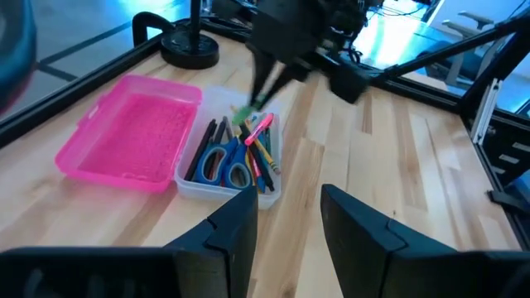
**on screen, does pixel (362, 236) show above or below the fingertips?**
Below.

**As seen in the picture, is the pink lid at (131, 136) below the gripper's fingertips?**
No.

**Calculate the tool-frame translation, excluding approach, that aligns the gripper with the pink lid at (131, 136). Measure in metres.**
0.210 m to the left, 0.056 m down.

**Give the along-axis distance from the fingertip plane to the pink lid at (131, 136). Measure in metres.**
0.278 m.

